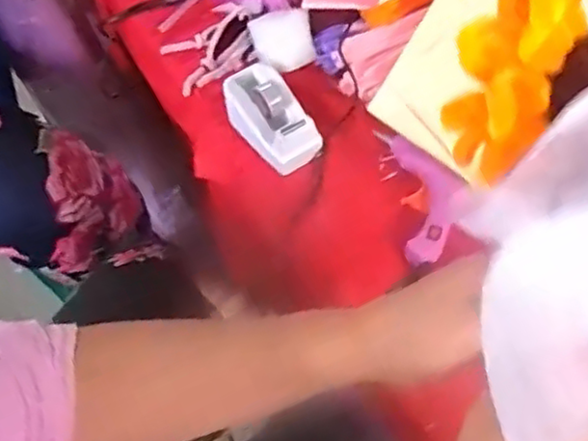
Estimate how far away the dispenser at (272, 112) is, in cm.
61.9
